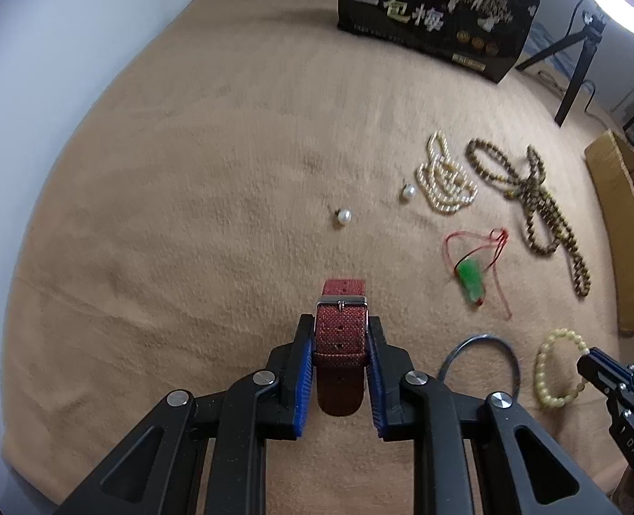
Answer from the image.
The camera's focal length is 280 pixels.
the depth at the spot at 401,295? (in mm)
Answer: Roughly 167 millimeters.
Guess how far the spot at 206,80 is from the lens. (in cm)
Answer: I'd estimate 22.0 centimeters.
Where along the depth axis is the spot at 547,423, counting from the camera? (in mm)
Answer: 137 millimeters or so.
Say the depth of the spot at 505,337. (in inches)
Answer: I'd say 6.3 inches.
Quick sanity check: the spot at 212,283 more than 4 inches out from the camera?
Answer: Yes.
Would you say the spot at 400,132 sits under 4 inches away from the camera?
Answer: No.
